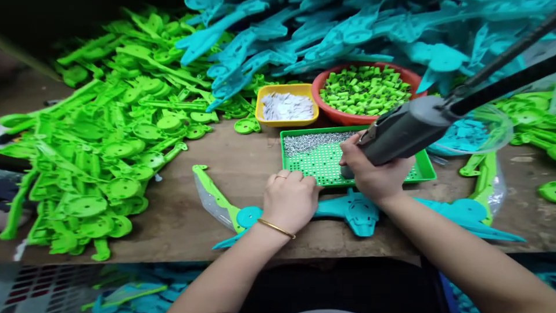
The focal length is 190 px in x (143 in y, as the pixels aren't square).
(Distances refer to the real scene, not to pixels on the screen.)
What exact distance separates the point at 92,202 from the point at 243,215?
0.803ft

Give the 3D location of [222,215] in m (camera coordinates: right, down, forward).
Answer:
(-0.091, 0.128, 0.302)

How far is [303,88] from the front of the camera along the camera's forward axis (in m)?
0.418

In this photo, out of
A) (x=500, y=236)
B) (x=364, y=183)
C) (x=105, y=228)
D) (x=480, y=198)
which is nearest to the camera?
(x=364, y=183)

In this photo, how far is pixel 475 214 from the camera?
0.238 meters

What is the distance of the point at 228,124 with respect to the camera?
1.420 feet

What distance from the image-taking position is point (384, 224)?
0.914 feet

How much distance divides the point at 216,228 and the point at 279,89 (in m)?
0.375

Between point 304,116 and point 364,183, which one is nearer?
point 364,183

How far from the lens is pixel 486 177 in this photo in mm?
277

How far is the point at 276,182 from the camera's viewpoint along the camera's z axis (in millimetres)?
255

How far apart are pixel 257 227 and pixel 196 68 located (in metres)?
0.459

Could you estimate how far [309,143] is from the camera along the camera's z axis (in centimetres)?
35.9

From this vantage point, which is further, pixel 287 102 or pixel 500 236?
pixel 287 102

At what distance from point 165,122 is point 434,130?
44.0cm

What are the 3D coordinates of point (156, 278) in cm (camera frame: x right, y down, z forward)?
(-45.5, 60.1, 66.5)

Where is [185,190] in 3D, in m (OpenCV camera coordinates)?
(-0.175, 0.088, 0.364)

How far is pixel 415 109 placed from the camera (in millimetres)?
125

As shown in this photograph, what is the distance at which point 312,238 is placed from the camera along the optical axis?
281mm

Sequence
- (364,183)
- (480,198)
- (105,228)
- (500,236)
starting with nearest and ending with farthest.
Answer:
(364,183) < (500,236) < (480,198) < (105,228)

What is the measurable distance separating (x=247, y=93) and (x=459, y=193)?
0.488 m

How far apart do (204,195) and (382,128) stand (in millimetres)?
302

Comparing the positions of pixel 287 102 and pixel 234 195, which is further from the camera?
pixel 287 102
